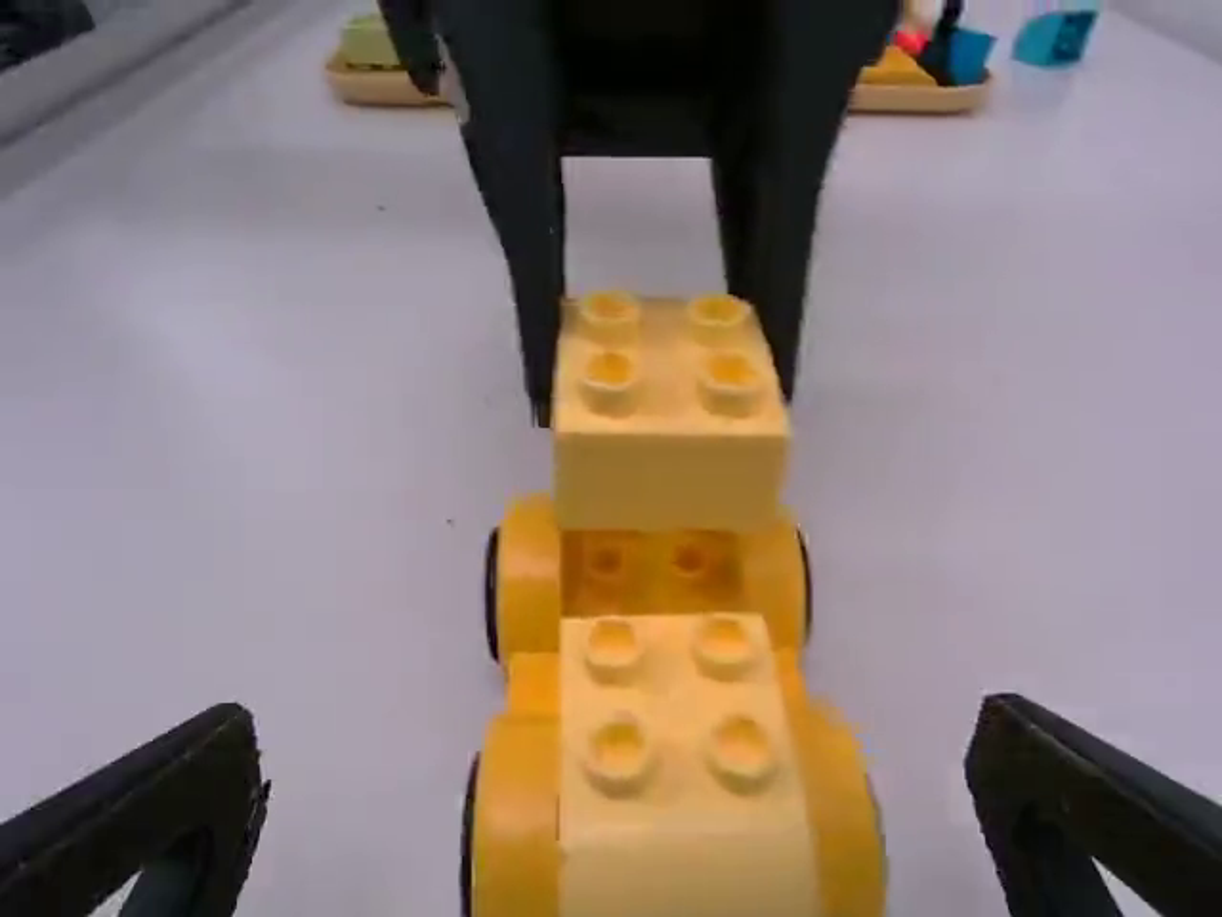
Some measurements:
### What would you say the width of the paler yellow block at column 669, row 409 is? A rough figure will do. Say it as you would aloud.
Thirty-two millimetres

